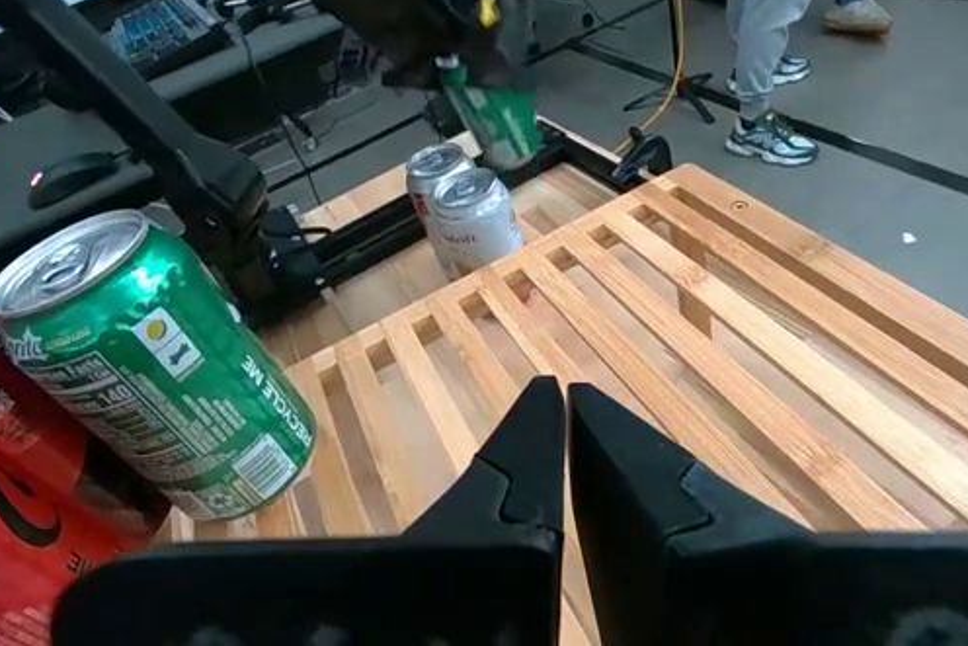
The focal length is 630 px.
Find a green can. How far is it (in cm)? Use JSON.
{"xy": [125, 334], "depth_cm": 19.9}
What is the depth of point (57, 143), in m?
1.072
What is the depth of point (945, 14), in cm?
250.6
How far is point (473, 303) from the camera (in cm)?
34.4
